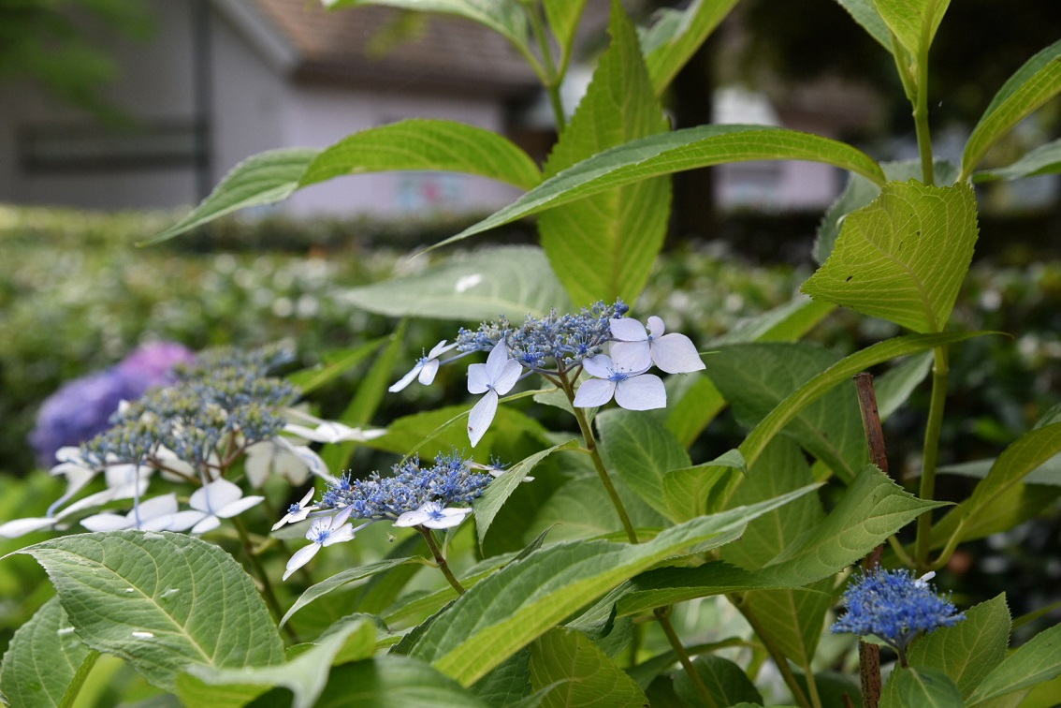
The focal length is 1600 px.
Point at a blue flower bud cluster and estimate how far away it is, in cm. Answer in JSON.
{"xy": [199, 411], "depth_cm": 70.2}
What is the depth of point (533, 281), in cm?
81.7
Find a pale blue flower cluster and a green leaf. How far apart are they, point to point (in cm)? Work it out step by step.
Pale blue flower cluster: pixel (565, 360), depth ≈ 56.6 cm
Green leaf: pixel (677, 160), depth ≈ 59.3 cm
Offset in the image plane ≈ 8.5 cm
Depth offset = 59.3 - 56.6 = 2.7 cm
Total distance = √(offset in the image plane² + depth offset²) = √(8.5² + 2.7²) = 8.9 cm
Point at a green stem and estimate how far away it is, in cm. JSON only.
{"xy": [931, 456], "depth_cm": 65.2}
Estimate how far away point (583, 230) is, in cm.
73.8
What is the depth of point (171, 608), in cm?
55.8
